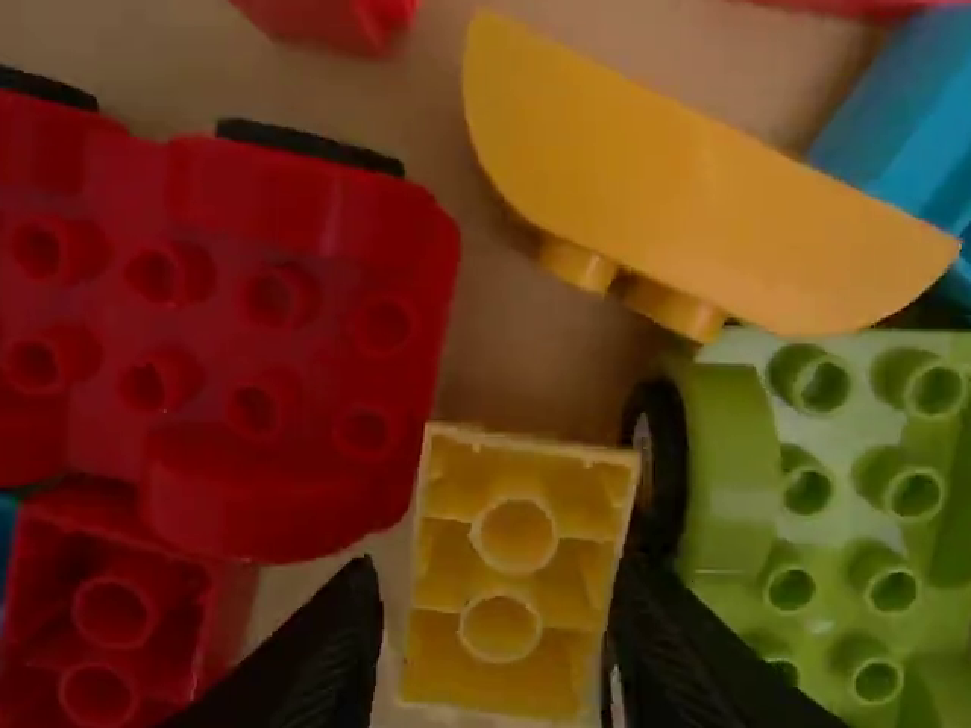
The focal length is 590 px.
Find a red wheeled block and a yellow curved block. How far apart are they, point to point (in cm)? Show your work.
Red wheeled block: pixel (287, 241), depth ≈ 7.7 cm
Yellow curved block: pixel (683, 184), depth ≈ 7.2 cm
Difference in the image plane ≈ 5.1 cm
Depth difference = 7.7 − 7.2 = 0.5 cm
Distance = √(difference in the image plane² + depth difference²) = √(5.1² + 0.5²) = 5.1 cm
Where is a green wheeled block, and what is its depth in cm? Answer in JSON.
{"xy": [848, 502], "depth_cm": 9.0}
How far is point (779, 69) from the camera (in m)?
0.098
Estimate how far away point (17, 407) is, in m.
0.085
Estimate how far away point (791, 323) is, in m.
0.076
